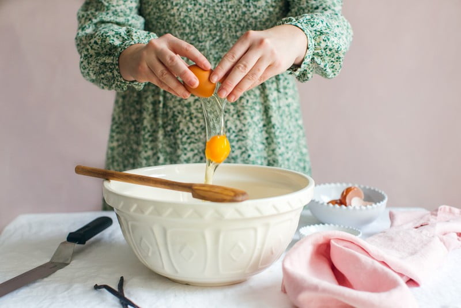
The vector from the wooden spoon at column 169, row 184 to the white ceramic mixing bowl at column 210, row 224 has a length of 10.1 centimeters.
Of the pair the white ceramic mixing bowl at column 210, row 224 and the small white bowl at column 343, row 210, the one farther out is the small white bowl.
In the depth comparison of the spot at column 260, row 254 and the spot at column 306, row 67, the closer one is the spot at column 260, row 254.
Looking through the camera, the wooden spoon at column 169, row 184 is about 92.4 centimeters away.
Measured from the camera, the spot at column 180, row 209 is 84.8 centimeters away.
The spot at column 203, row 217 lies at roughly 84.8 centimeters from the camera.
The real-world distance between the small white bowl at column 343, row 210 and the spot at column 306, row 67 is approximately 25.9 centimeters.
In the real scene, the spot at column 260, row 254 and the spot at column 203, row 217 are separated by 11.0 centimeters, point to point.
